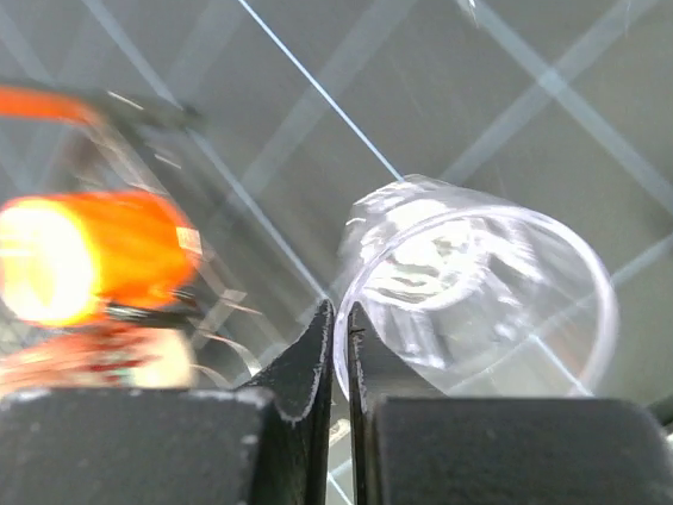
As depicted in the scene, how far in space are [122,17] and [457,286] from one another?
0.385 metres

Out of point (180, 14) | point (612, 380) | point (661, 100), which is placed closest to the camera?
point (661, 100)

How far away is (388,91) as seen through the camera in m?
0.303

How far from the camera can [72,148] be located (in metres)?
0.459

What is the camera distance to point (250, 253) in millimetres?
377

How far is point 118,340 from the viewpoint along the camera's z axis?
32.8 cm

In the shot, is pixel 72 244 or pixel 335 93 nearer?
pixel 72 244

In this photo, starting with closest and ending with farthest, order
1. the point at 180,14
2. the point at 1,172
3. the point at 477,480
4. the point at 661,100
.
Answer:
the point at 477,480 → the point at 661,100 → the point at 180,14 → the point at 1,172

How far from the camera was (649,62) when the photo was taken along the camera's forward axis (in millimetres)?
234

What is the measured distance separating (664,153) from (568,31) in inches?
3.25

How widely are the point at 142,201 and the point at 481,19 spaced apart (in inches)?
9.84

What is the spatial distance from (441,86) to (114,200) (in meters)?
0.224

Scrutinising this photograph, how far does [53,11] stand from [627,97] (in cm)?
49.5

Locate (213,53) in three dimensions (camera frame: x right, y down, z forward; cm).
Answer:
(-9.5, -15.5, 36.5)

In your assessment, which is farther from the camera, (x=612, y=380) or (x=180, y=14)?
(x=180, y=14)

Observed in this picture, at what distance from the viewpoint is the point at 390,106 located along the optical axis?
0.304 m

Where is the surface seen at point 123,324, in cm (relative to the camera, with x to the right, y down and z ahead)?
(-15.5, 5.2, 34.0)

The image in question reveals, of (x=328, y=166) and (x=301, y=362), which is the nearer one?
(x=301, y=362)

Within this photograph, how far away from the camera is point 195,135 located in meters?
0.385

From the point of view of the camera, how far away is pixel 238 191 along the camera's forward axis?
37.3cm

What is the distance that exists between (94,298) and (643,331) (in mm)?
321

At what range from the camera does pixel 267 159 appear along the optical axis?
14.00 inches

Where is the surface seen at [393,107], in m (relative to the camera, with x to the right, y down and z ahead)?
(0.037, -0.094, 0.303)
